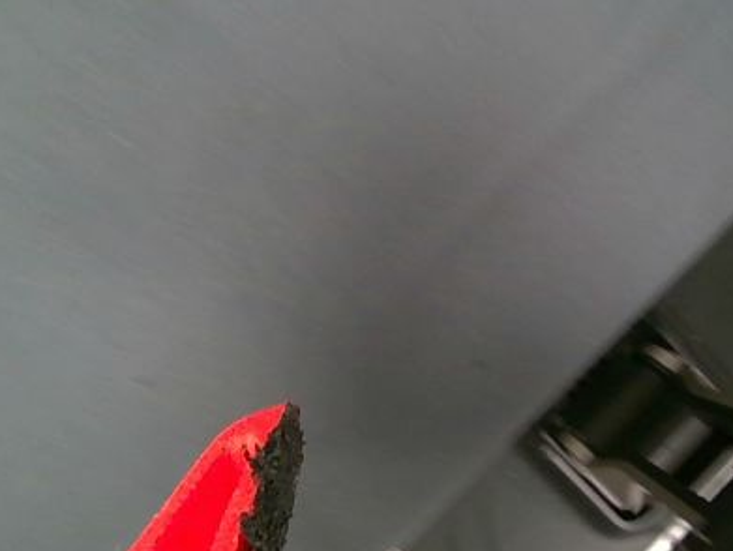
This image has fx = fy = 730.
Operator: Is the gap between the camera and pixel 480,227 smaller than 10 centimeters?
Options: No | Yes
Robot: No
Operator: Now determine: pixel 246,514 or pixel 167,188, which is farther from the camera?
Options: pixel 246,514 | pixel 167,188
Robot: pixel 167,188
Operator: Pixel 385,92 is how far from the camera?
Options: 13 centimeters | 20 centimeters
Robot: 20 centimeters
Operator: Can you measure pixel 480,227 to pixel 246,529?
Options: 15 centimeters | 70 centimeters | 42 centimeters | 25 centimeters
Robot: 15 centimeters
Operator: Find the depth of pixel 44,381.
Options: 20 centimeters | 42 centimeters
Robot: 20 centimeters
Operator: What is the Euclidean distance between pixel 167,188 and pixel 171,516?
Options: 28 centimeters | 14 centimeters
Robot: 14 centimeters
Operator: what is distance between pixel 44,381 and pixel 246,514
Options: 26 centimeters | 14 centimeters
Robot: 14 centimeters
